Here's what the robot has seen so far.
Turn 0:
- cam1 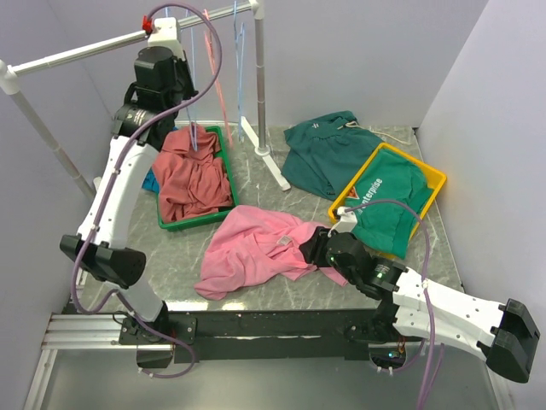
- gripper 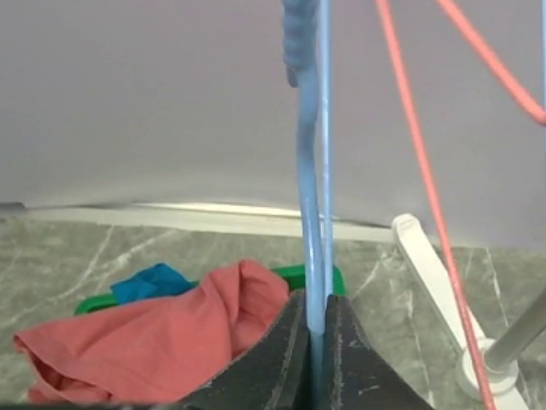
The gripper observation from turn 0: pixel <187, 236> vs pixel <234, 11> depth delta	0.207 m
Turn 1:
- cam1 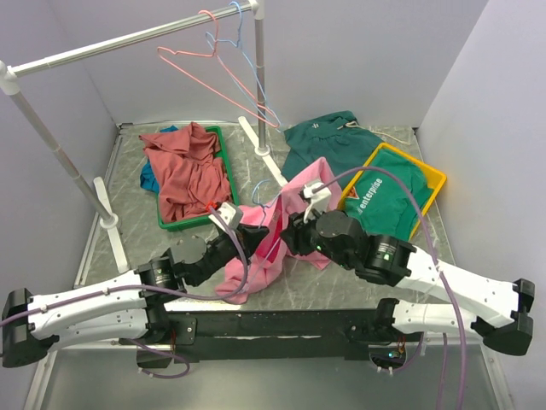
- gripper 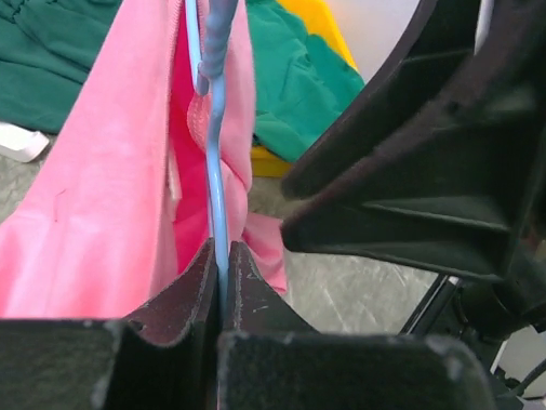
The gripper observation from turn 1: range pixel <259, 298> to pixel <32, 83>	0.511 m
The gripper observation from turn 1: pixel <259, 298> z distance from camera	0.092 m
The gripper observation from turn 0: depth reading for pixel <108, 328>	0.479 m
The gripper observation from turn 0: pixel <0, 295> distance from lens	0.635 m
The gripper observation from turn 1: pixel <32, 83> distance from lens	0.483 m
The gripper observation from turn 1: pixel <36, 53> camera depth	0.505 m
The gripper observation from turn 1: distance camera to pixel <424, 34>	0.153 m
